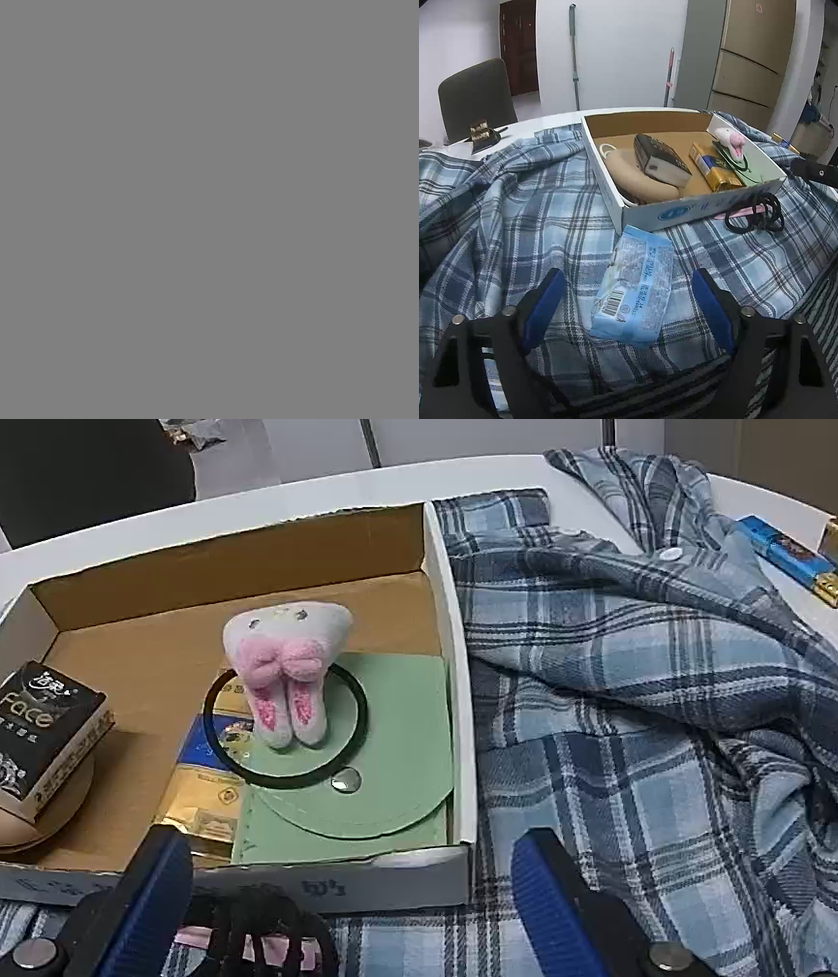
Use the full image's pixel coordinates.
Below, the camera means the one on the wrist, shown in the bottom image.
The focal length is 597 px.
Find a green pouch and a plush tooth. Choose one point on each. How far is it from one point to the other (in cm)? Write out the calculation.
Green pouch: at (378, 772), depth ≈ 20.1 cm
Plush tooth: at (290, 665), depth ≈ 19.4 cm
Difference across the image ≈ 4.6 cm
Depth difference = 20.1 - 19.4 = 0.7 cm
Straight-line distance = sqrt(difference across the image^2 + depth difference^2) = sqrt(4.6^2 + 0.7^2) = 4.7 cm
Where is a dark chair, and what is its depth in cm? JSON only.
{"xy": [68, 423], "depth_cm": 93.5}
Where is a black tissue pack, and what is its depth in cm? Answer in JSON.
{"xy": [29, 737], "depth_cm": 21.6}
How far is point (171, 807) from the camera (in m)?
0.206
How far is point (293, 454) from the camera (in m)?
1.412
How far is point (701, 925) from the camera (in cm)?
15.0
